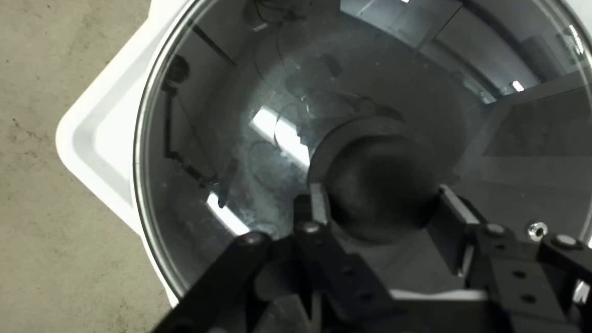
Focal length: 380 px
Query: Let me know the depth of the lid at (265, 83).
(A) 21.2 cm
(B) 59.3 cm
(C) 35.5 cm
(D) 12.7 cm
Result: (A) 21.2 cm
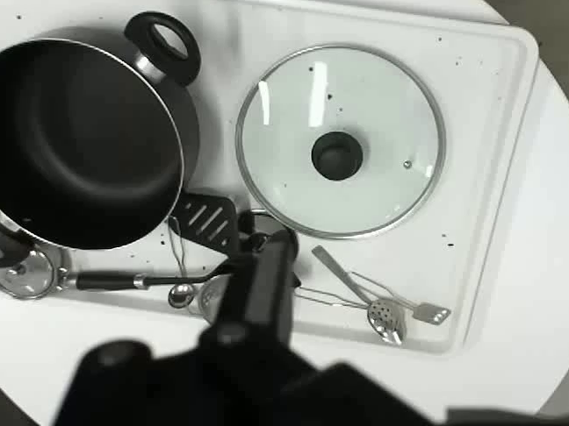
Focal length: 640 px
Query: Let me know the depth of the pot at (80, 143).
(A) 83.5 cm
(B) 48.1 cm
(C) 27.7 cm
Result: (A) 83.5 cm
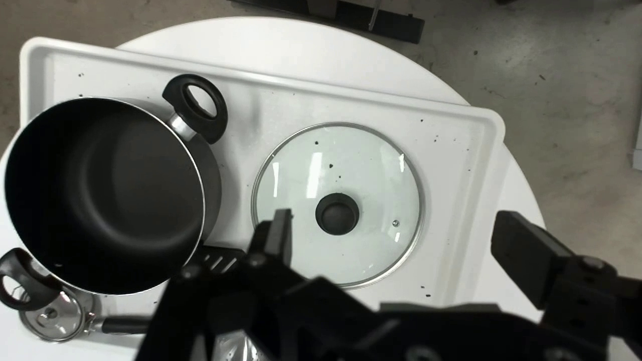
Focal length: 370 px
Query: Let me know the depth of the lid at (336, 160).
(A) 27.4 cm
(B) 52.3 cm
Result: (B) 52.3 cm
